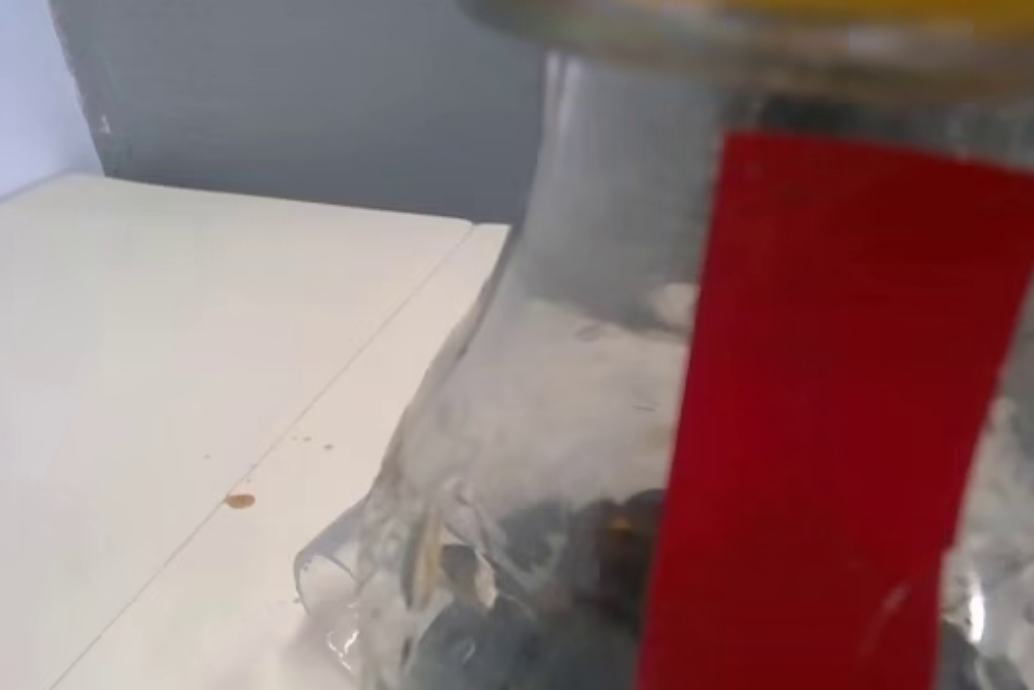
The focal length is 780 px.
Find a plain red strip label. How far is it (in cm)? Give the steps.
Position in the image: (824, 503)
Opposite edges: (664, 516), (941, 563)
Apparent size = sqrt((941 - 664)^2 + (563 - 516)^2) = 281 px
Physical size ≈ 2.1 cm
Depth = focal length * physical size / apparent size = 780 * 2.1 / 281 = 5.8 cm
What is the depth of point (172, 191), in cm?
67.6
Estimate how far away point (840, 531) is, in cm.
5.7
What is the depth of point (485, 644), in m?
0.07
